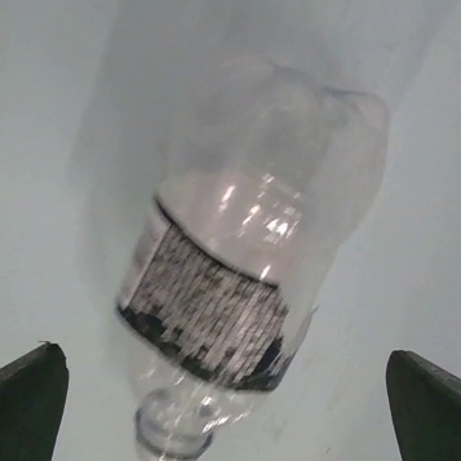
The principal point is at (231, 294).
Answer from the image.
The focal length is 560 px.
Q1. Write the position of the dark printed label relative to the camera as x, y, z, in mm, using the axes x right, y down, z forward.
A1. (-10, 4, 166)

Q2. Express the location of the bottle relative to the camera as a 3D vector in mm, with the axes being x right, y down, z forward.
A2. (10, -30, 160)

